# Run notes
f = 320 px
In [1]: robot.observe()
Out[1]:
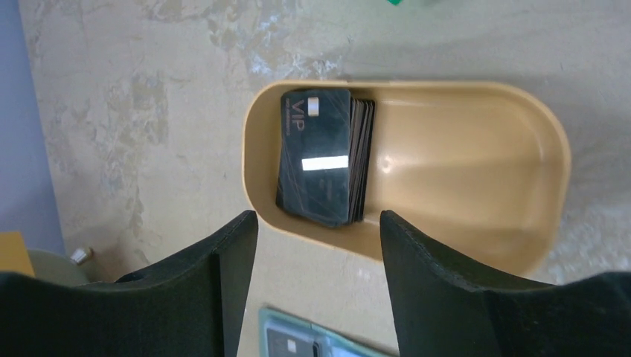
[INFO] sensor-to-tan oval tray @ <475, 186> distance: 19 centimeters
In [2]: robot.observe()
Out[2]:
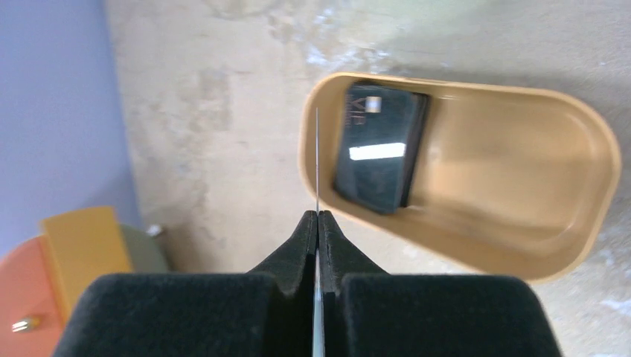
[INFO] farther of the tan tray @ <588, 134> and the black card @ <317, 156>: the black card
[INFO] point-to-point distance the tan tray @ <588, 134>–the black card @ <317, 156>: 17 centimeters
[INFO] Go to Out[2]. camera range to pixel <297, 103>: 31 centimeters
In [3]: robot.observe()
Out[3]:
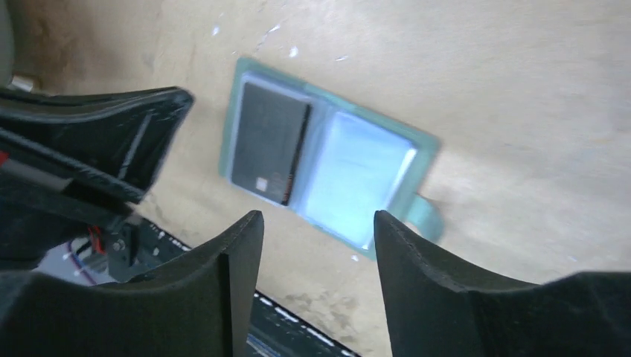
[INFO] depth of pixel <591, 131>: 17 centimeters
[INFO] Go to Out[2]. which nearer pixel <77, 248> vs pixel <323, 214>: pixel <323, 214>
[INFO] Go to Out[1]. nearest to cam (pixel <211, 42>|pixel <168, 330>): pixel <168, 330>
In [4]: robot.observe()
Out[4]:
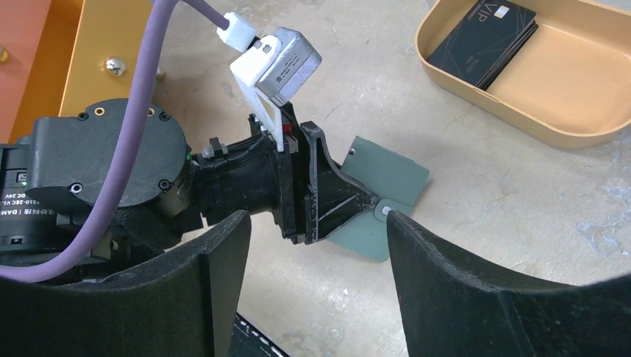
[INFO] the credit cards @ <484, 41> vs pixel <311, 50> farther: the credit cards @ <484, 41>
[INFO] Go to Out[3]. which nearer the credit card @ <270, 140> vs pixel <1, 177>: pixel <1, 177>
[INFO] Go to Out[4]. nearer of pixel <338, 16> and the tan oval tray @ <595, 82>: the tan oval tray @ <595, 82>
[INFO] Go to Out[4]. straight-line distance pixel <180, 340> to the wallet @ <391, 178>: 26 centimeters
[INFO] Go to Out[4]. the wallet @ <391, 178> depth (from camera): 31 centimeters
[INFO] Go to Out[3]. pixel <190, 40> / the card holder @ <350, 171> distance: 17 centimeters
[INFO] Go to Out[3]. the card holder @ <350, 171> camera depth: 23 centimeters
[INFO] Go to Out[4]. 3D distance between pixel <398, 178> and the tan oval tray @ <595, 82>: 18 centimeters
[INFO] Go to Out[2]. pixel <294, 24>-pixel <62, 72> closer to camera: pixel <294, 24>
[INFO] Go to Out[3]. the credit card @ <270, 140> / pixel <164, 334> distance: 19 centimeters
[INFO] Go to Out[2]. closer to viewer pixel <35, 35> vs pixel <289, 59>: pixel <289, 59>
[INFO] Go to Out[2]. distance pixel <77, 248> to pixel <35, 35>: 45 centimeters
